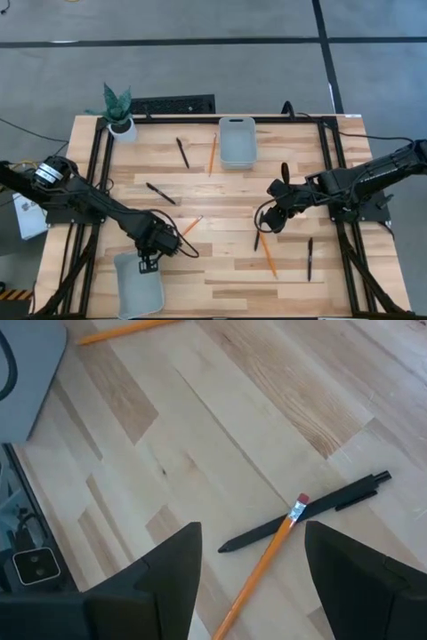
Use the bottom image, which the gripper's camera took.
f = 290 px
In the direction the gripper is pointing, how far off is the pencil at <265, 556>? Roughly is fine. The pencil at <265, 556>: 9 centimetres.
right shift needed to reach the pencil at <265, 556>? yes
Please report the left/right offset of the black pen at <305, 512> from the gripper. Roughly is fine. For the black pen at <305, 512>: 5 centimetres right.
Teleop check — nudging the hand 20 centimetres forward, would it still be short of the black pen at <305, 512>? no
